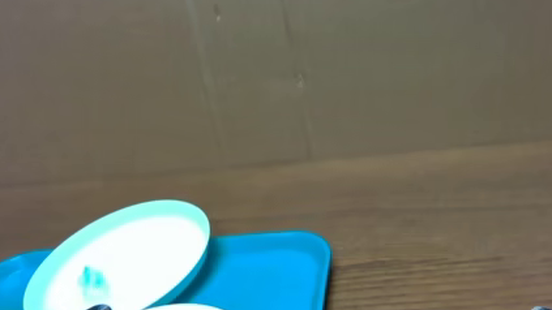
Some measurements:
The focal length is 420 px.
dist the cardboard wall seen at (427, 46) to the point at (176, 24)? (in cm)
~34.8 cm
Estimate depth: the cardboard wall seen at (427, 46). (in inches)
~21.0 in
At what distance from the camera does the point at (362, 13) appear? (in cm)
~54.2 cm
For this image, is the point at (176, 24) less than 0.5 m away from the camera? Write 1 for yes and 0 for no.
0
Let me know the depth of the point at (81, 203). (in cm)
~69.3 cm
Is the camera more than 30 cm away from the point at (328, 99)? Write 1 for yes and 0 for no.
1
